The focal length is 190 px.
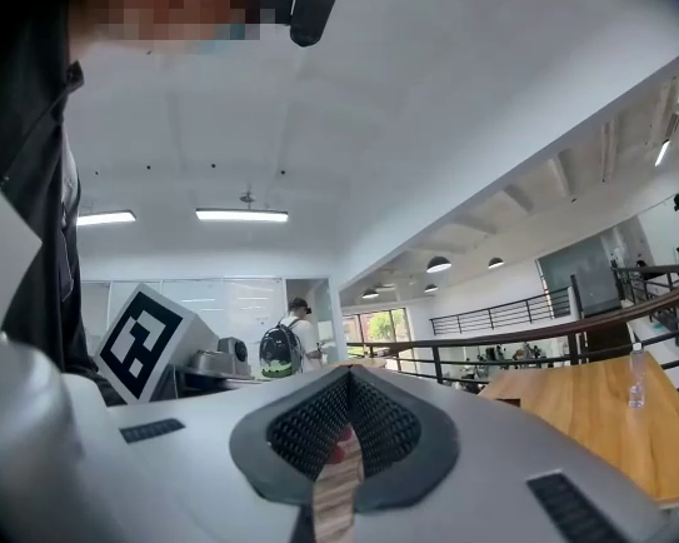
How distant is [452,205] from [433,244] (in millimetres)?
4736

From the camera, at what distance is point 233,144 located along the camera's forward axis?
225.4 cm

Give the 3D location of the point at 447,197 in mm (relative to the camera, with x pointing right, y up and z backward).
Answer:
(1011, 715, -1570)

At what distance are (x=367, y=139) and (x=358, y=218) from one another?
51.16 inches

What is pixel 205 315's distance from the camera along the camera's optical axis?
2821 millimetres

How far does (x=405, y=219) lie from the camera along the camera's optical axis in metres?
2.130

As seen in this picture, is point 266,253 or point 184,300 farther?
point 266,253

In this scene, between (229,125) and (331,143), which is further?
(331,143)

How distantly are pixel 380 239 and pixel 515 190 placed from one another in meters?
4.227

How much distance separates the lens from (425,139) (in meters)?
1.764

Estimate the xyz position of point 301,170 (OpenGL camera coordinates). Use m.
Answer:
(-0.638, 1.675, -2.931)

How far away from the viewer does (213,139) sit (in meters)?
2.088

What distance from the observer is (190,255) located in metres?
3.026

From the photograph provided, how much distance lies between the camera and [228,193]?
9.855ft

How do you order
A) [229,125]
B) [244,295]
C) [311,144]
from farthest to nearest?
[244,295] → [311,144] → [229,125]

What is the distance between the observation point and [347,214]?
3.683 metres

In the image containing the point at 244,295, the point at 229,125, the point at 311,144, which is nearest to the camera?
the point at 229,125

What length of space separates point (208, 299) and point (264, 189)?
215.0cm

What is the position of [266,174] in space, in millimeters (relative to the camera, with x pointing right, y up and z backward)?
(-1208, 1595, -2852)

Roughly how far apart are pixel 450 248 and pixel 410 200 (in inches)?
202.12

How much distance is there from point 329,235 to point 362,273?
1.497 m

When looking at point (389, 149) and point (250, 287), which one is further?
point (250, 287)

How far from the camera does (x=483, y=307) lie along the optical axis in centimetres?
611.1
